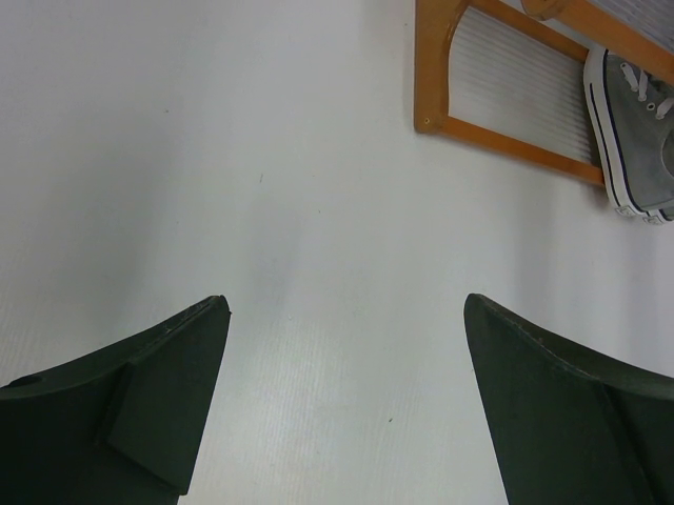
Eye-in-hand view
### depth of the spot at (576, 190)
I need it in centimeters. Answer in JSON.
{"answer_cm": 53.8}

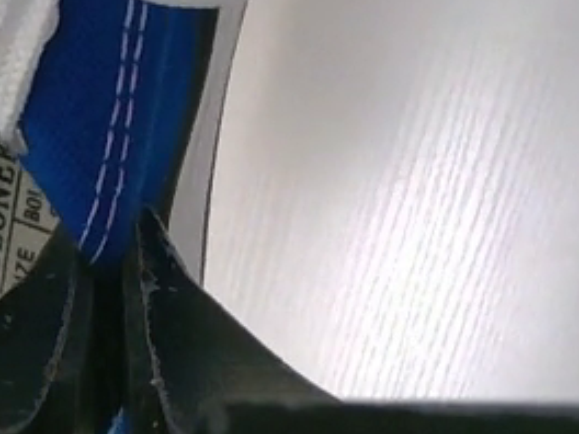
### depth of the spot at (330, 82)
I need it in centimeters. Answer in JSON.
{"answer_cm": 36.7}

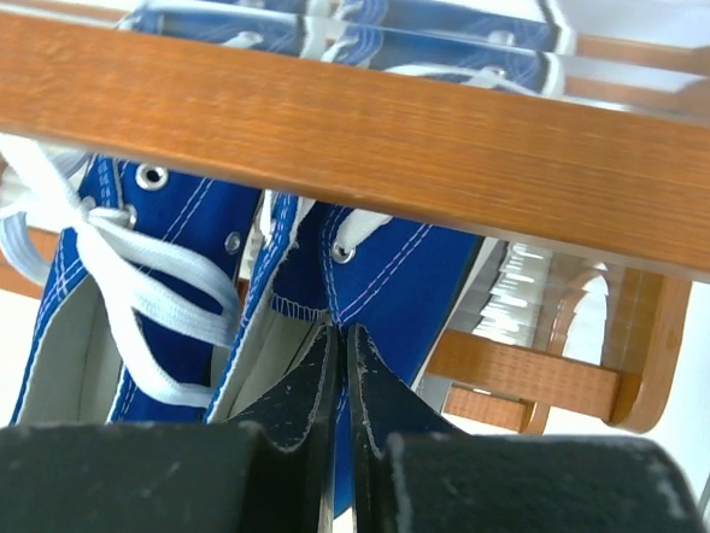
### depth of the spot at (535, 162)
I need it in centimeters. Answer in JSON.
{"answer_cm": 6.7}

